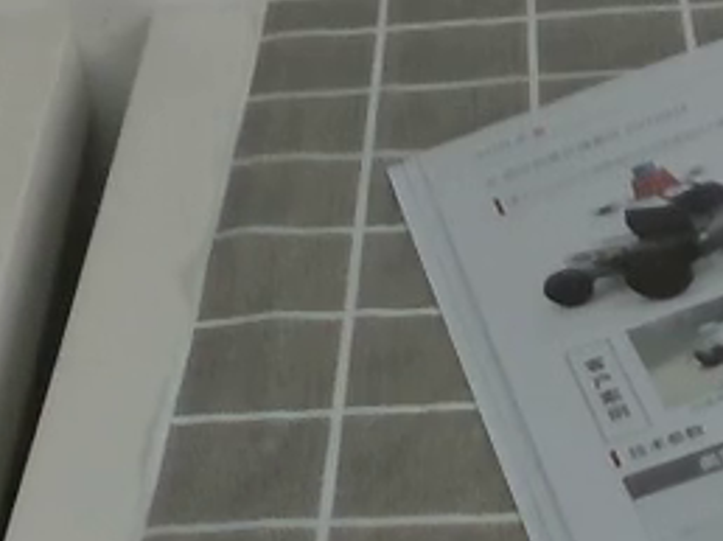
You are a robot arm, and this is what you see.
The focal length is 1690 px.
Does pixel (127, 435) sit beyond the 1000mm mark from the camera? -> No.
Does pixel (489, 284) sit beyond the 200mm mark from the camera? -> Yes.
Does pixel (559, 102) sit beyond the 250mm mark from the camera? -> Yes.
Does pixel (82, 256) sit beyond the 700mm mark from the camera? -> No.
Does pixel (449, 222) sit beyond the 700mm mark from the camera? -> No.
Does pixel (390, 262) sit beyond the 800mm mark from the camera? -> No.
